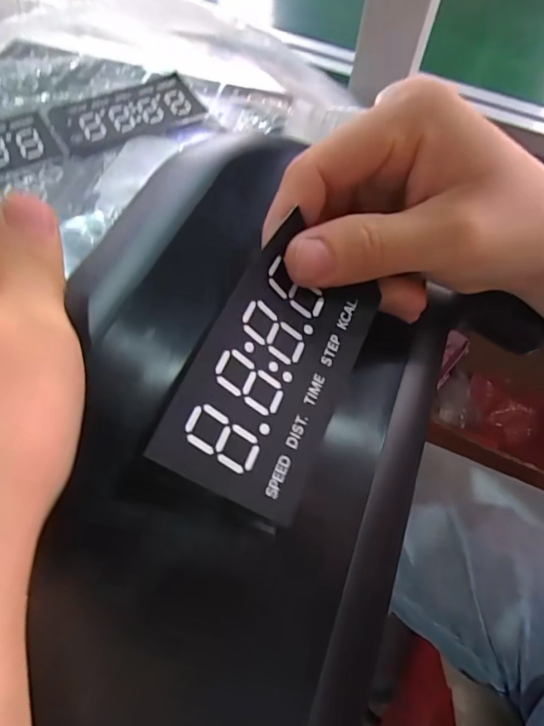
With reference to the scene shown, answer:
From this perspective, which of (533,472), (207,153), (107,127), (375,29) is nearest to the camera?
(207,153)

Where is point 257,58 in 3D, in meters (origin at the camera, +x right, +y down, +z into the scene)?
(-0.010, -0.200, 0.294)

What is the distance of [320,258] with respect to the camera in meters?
0.146

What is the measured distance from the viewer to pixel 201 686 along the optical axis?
0.148 metres

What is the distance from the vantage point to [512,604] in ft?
1.089

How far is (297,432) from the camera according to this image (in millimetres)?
144

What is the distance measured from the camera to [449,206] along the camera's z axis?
0.144 m

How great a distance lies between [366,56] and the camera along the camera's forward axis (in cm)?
39.2

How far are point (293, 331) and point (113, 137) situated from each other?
0.207m

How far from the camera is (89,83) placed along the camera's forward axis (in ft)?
0.995

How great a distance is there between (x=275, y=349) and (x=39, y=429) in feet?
0.242

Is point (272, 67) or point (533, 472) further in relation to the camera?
point (533, 472)

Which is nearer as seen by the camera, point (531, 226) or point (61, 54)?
point (531, 226)

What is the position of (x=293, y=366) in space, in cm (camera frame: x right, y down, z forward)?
(0.7, 0.1, 14.9)

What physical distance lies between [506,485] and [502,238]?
1.017 ft

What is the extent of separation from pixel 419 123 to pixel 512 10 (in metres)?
1.004

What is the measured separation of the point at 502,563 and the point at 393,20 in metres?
0.426

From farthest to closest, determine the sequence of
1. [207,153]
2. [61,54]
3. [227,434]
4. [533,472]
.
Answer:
[533,472] → [61,54] → [207,153] → [227,434]

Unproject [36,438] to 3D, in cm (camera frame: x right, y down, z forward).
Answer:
(-5.2, 1.7, 9.8)

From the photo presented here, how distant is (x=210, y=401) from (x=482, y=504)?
0.318m

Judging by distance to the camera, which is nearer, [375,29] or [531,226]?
[531,226]

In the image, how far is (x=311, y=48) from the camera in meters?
0.385

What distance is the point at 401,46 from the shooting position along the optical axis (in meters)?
0.386
